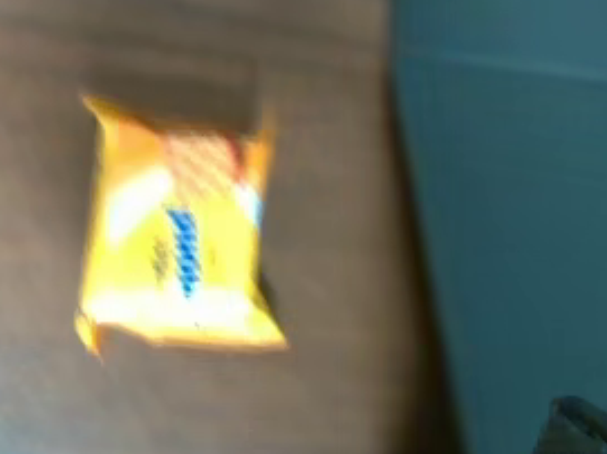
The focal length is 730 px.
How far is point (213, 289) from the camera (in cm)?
21.0
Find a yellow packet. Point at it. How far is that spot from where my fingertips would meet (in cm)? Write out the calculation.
Where the fingertips would meet: pixel (189, 433), depth ≈ 9.5 cm
Yellow packet: pixel (173, 249), depth ≈ 21.0 cm
Ahead = object depth - fingertip depth = 21.0 - 9.5 = 11.5 cm
Right of the fingertips ≈ -0.6 cm
Down from the fingertips ≈ -1.3 cm
Distance = sqrt(ahead^2 + right^2 + down^2) = sqrt(11.5^2 + (-0.6)^2 + (-1.3)^2) = 11.6 cm
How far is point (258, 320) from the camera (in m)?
0.216
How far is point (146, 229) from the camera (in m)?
0.211
